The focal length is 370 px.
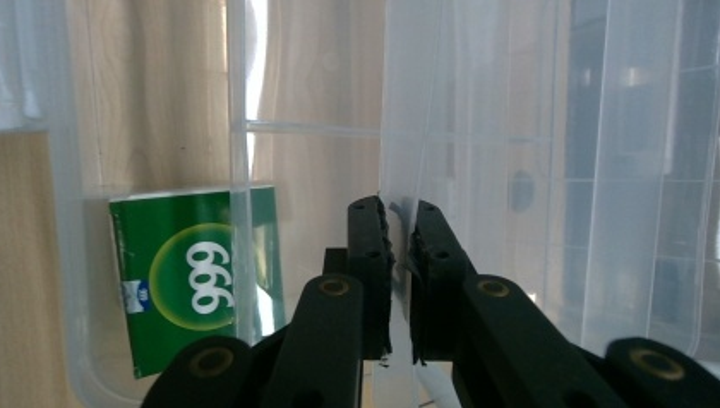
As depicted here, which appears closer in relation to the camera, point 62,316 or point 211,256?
point 211,256

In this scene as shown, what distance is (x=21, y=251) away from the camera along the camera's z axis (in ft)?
0.668

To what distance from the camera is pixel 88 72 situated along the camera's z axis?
0.216m

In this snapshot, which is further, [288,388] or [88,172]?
[88,172]

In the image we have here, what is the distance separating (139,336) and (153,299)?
0.71 inches

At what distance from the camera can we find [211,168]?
25.3cm

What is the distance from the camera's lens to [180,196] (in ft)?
0.567

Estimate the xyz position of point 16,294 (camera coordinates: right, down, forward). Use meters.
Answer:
(-0.190, 0.050, 0.203)

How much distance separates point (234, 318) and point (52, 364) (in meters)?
0.121

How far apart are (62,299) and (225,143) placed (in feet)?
0.437

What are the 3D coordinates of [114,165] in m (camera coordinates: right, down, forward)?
(-0.150, -0.024, 0.225)

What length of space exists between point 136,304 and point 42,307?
0.299 feet

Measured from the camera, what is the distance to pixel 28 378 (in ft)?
0.683

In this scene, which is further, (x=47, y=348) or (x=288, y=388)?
(x=47, y=348)

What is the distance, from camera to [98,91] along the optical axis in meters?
0.219

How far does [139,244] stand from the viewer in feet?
0.543

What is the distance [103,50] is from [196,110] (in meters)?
0.059

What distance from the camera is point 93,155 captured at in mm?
219

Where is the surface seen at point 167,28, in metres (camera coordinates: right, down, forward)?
(-0.122, -0.112, 0.234)

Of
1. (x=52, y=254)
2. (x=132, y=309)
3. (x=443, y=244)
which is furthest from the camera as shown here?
(x=52, y=254)

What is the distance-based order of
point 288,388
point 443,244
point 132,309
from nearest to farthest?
point 288,388, point 443,244, point 132,309

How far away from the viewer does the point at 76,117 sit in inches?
8.44

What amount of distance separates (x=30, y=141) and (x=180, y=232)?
112 millimetres
